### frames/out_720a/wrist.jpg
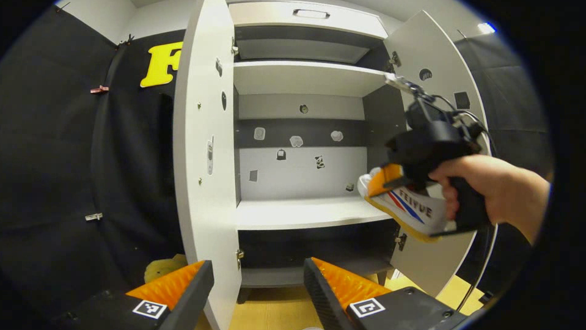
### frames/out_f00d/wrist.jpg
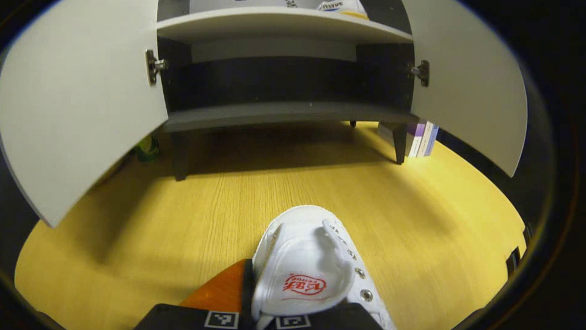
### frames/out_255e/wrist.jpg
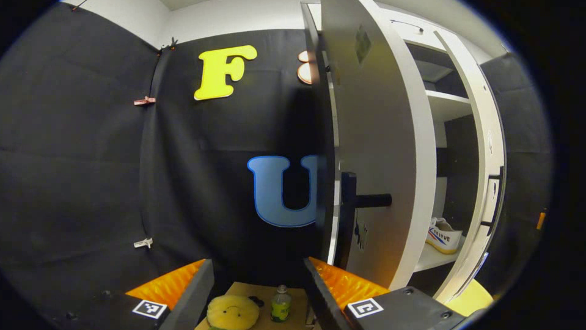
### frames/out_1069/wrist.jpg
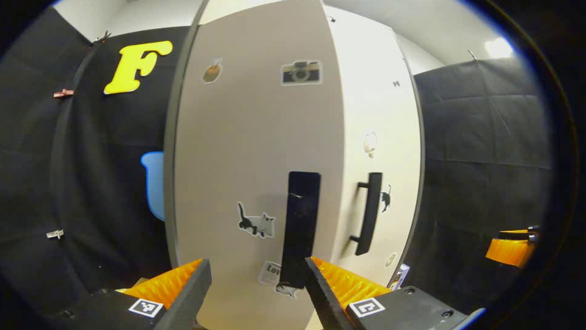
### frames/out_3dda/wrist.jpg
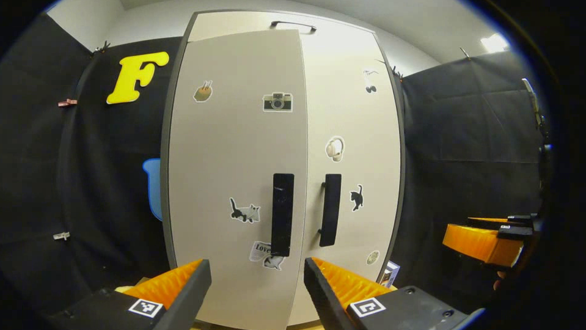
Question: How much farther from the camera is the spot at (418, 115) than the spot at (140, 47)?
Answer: 38.3 cm.

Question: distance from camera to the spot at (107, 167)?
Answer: 54.5 cm.

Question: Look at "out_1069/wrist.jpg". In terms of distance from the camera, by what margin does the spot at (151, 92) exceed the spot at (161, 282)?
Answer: 50.7 cm.

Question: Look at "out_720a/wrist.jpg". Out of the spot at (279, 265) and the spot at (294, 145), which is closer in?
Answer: The spot at (279, 265).

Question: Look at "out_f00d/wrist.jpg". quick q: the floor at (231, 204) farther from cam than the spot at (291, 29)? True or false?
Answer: False.

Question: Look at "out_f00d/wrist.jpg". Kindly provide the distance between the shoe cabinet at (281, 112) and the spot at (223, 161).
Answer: 18.5 cm.

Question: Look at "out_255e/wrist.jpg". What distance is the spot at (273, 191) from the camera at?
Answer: 75.6 cm.

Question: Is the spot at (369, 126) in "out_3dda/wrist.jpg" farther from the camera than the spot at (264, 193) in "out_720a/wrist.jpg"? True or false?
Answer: False.

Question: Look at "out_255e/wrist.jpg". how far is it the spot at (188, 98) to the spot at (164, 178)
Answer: 41.3 cm.

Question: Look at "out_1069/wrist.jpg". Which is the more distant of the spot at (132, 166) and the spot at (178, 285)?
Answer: The spot at (132, 166).

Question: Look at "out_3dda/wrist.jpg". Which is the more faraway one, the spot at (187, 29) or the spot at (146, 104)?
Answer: The spot at (146, 104).

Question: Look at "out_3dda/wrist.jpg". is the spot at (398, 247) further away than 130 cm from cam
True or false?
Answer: False.

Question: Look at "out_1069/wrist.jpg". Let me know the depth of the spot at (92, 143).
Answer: 46.7 cm.

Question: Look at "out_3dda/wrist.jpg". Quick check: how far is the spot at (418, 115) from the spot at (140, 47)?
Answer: 161.3 cm.

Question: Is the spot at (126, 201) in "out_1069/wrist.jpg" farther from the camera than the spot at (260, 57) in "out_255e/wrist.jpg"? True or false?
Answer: False.

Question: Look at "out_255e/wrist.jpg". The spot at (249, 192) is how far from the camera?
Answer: 75.0 cm.

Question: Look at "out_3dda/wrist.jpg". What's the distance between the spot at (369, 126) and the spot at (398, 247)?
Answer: 93.4 cm.

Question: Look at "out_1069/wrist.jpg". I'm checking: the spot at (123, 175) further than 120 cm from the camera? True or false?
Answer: False.

